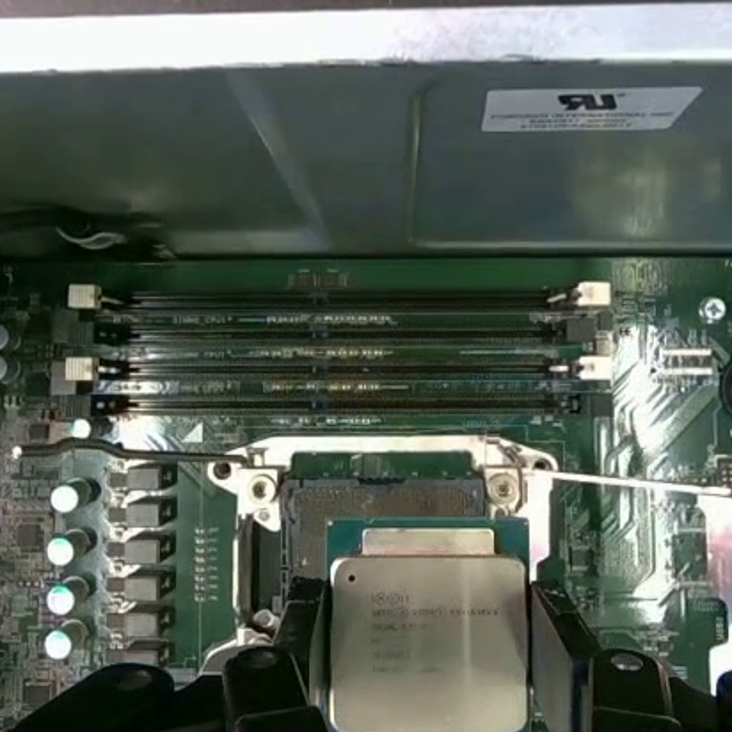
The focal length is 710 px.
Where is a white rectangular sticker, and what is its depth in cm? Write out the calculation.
Position in the image: (592, 111)
Edge pixels: (483, 111), (688, 108)
Span in the image = sqrt((688 - 483)**2 + (111 - 108)**2) = 205 px
True span ~ 3.0 cm
Depth = focal length * true span / span in the image = 710 * 3.0 / 205 = 10.4 cm
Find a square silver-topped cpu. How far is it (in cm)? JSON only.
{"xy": [430, 644], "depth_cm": 14.4}
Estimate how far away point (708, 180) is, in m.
0.141
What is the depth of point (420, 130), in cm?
11.4
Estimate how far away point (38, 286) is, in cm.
21.4
